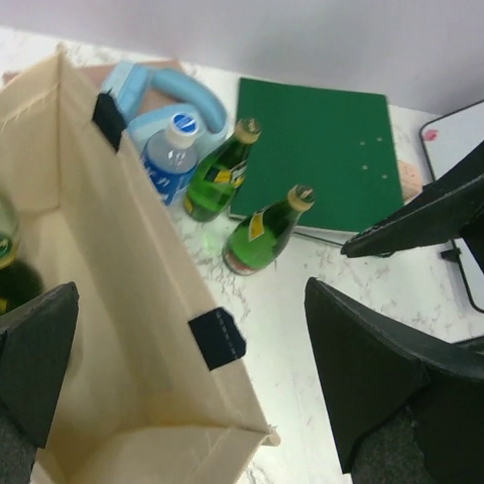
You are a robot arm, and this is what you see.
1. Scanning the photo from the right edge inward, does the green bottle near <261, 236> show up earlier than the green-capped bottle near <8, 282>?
Yes.
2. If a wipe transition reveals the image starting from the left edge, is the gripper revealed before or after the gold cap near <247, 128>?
Before.
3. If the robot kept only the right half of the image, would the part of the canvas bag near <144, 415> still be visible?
No.
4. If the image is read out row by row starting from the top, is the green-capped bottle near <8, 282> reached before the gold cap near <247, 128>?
No.
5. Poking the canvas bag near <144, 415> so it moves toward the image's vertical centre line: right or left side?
Left.
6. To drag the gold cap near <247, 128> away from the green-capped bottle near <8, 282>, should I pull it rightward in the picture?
Yes.
